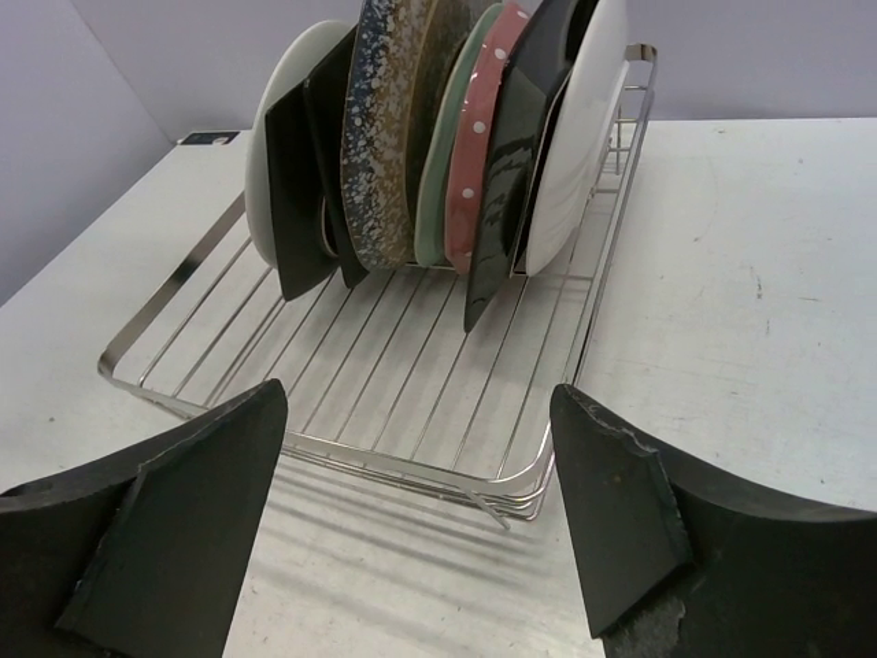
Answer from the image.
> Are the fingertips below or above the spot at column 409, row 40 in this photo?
Below
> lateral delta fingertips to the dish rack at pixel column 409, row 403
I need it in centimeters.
Left 1.8 cm
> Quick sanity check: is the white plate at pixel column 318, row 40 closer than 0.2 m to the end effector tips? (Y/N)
N
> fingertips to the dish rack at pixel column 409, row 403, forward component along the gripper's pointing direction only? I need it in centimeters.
13.9 cm
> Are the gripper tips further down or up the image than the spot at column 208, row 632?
Up
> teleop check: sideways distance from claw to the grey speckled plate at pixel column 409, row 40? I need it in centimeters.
Left 1.1 cm
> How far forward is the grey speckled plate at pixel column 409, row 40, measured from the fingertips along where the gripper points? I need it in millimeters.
221 mm
